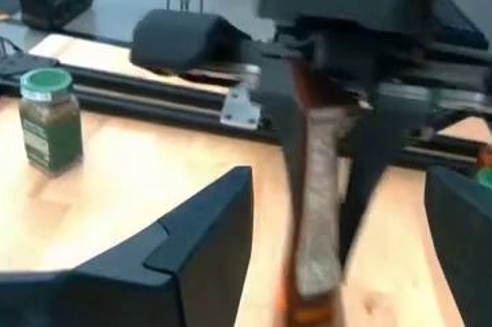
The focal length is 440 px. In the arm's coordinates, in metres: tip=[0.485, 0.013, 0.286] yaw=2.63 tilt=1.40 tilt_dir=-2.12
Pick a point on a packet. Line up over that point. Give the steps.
Packet: pixel (314, 222)
Spot straight below the gripper: below the image
Offset right in the image: about 0.004 m
Offset up in the image: about 0.028 m
Image right, in the arm's axes = (cos(yaw), sin(yaw)) = (cos(2.63), sin(2.63)) = (-0.872, 0.490)
Image up, in the arm's axes = (-sin(yaw), cos(yaw)) = (-0.490, -0.872)
Move = offset right * image right + offset up * image up = 0.004 * (-0.872, 0.490) + 0.028 * (-0.490, -0.872) = (-0.017, -0.022) m
New position = tip + move = (0.485, 0.013) + (-0.017, -0.022) = (0.468, -0.009) m
Length of the move = sqrt((-0.017)^2 + (-0.022)^2) = 0.028 m
Already lined up (within 0.02 m)? 0.028 >= 0.02, so no
